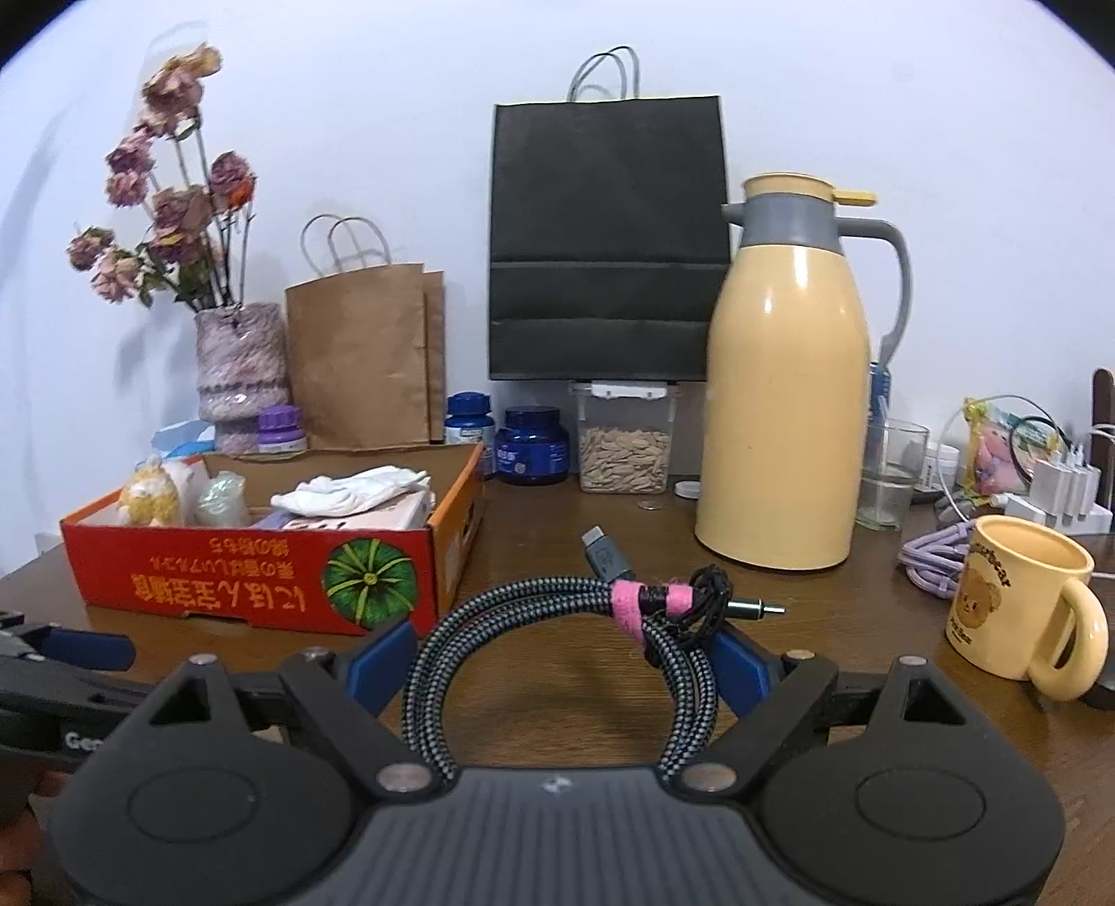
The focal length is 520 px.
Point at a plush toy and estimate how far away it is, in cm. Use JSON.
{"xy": [148, 498], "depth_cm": 29.3}
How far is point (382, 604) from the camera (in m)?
0.277
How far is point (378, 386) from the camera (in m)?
0.565
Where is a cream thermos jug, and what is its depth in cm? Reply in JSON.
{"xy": [787, 332], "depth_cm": 32.7}
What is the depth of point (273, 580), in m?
0.271
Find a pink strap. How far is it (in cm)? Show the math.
Pixel: (625, 592)
Edge pixels: (626, 579), (627, 633)
Size in pixels = sqrt((627 - 626)**2 + (633 - 579)**2) = 54 px
True size ~ 1.5 cm
Depth = focal length * true size / size in pixels = 520 * 1.5 / 54 = 14.4 cm
